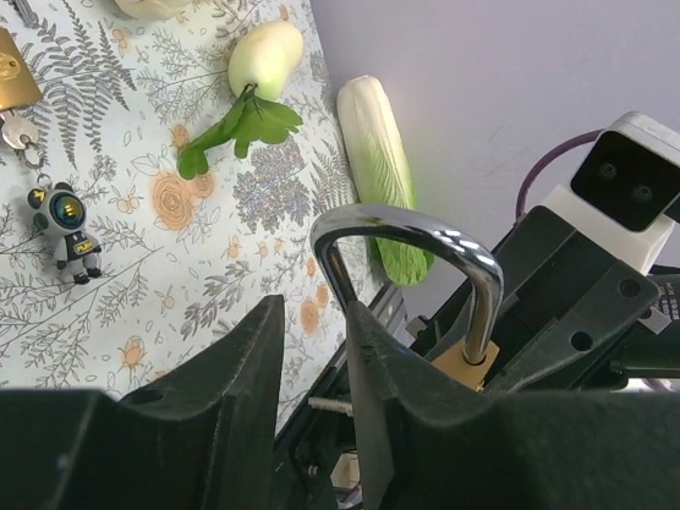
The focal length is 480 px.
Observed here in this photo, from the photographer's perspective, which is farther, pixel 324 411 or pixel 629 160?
pixel 324 411

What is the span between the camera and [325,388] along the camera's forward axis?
53.3 cm

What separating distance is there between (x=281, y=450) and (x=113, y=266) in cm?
24.5

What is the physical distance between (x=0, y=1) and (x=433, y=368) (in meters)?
0.31

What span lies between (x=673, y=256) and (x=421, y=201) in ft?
1.08

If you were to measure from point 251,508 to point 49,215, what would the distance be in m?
0.23

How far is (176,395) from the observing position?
0.241 ft

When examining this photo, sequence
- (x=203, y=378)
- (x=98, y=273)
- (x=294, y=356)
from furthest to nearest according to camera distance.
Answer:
(x=294, y=356)
(x=98, y=273)
(x=203, y=378)

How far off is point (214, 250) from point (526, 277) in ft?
0.86

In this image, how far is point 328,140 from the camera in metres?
0.63

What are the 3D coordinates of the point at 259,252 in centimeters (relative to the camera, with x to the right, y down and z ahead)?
(-7.7, -0.2, 45.8)

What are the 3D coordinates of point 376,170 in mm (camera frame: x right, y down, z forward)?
(49, -115, 655)

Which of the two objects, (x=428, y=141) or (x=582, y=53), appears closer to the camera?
(x=582, y=53)

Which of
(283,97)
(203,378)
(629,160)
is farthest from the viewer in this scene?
(283,97)

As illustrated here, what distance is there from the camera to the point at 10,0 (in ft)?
0.86

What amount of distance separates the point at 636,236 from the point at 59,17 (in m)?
0.35

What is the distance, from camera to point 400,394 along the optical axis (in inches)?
3.03

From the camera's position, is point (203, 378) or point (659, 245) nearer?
point (203, 378)

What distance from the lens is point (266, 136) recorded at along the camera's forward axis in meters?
0.35

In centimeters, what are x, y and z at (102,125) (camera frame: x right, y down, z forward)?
(-15.9, -8.6, 31.1)

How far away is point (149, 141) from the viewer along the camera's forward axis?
0.35m

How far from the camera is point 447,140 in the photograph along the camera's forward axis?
2.204ft

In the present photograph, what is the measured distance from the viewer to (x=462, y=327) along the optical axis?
196 millimetres
